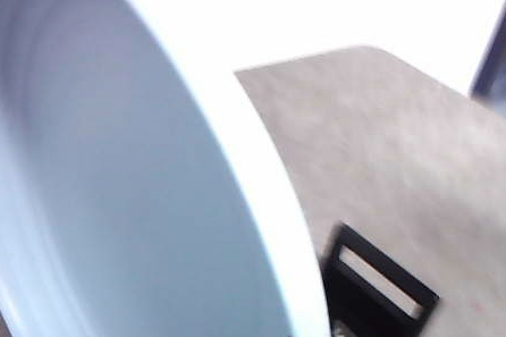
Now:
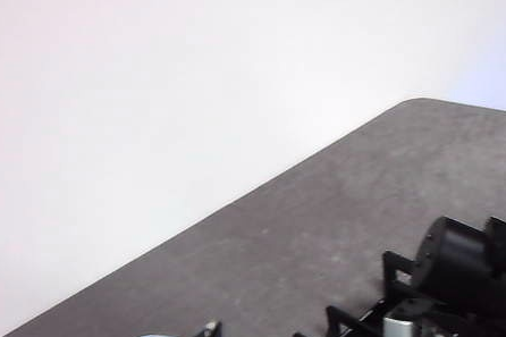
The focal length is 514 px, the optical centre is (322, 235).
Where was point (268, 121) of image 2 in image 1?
[212, 6]
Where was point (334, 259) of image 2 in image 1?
hidden
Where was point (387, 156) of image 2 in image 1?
[337, 100]
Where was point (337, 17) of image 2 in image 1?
out of view
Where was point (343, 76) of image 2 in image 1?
out of view
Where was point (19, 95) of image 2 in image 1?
out of view
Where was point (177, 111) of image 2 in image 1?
out of view
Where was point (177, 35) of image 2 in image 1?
out of view
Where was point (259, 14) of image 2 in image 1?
out of view
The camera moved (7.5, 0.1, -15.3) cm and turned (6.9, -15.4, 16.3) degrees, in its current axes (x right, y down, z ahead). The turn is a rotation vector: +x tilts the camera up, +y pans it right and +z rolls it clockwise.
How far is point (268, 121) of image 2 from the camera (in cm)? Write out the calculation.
In image 1: (212, 6)
Lens distortion: small
Without the rotation = (212, 6) rotated by (-6.9, 15.4, -16.3) degrees = (305, 100)
Shift in x = 305 - 268 = 37 px
Pixels from centre = 305 - 322 = -17 px
Depth = (focal length × move right - pixels from centre × move ahead) / shift = (514 × 7.5 - (-17) × (-15.3)) / 37 = (3855 - 260.1) / 37 = 3594.9 / 37 = 97.2 cm
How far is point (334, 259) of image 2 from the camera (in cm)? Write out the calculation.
In image 1: hidden, so can't triangulate
Depth ≈ 76.0 cm
